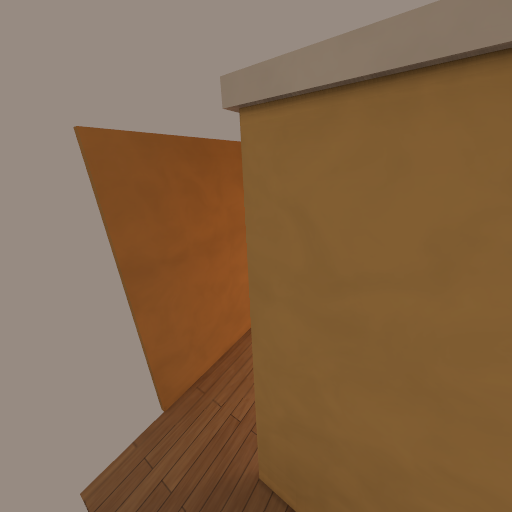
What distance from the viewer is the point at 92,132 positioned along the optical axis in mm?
1425

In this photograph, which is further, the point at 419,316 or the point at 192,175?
the point at 192,175

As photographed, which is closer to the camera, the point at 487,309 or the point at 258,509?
the point at 487,309

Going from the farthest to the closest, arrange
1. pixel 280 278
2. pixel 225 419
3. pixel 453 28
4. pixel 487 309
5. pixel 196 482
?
pixel 225 419 > pixel 196 482 > pixel 280 278 > pixel 487 309 > pixel 453 28

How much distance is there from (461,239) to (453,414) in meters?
0.64

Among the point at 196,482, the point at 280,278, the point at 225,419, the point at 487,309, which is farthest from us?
the point at 225,419

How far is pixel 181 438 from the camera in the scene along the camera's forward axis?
2.19 meters

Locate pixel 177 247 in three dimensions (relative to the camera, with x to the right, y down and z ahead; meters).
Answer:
(-0.775, -0.084, 2.141)

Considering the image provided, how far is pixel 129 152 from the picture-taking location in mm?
1627

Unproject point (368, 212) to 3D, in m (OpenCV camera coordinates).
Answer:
(0.363, -0.141, 0.701)

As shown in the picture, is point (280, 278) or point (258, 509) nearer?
point (280, 278)

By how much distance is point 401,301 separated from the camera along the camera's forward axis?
733mm

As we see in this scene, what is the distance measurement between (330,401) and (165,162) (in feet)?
6.80

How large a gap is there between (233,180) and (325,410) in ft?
7.70

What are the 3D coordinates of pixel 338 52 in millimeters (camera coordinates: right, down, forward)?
(220, -542, 578)

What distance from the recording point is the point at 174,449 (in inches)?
82.81

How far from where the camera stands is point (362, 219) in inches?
28.26

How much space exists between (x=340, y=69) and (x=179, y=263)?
198.5 cm

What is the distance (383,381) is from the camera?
34.42 inches

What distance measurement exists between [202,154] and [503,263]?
88.25 inches

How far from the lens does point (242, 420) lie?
7.617ft

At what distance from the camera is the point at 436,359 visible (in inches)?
28.78

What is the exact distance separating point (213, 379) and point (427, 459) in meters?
2.40
